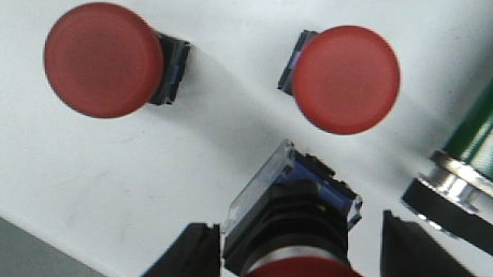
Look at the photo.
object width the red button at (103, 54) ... 0.037 m
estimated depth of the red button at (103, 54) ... 0.174 m
